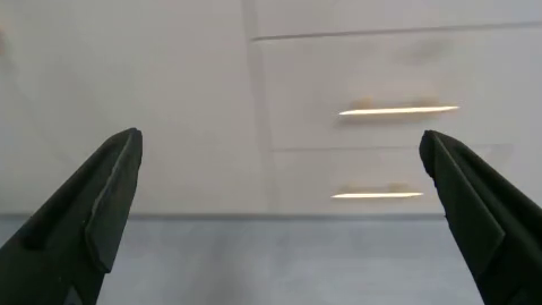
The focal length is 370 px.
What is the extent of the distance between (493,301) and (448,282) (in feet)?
2.698

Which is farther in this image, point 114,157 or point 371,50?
point 371,50

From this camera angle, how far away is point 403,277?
82.0 centimetres

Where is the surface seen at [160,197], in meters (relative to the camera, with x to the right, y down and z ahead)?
(-0.247, 0.100, 0.815)

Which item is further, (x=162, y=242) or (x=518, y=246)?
(x=162, y=242)

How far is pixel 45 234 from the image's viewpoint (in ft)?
0.269

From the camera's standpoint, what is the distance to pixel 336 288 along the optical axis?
2.655 feet

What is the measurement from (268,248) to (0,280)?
2.721 ft

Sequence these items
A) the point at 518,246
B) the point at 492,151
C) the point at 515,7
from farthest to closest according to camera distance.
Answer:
the point at 492,151 → the point at 515,7 → the point at 518,246

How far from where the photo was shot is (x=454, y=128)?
2.121ft

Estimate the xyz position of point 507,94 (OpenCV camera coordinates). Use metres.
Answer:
(0.370, -0.091, 0.591)

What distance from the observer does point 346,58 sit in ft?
1.766

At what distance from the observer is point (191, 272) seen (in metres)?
0.841

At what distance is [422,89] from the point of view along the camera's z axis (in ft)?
1.907

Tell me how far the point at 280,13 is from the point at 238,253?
57.2 cm

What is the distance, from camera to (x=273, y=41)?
1.692 feet

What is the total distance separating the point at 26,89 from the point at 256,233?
1.850 ft

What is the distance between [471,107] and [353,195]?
0.284m

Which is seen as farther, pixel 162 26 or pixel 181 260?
pixel 181 260

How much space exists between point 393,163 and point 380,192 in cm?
9.0

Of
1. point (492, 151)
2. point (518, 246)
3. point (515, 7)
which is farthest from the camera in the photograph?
point (492, 151)

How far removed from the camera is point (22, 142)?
683 millimetres

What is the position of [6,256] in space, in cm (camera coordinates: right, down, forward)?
(-5.4, 2.1, 7.3)
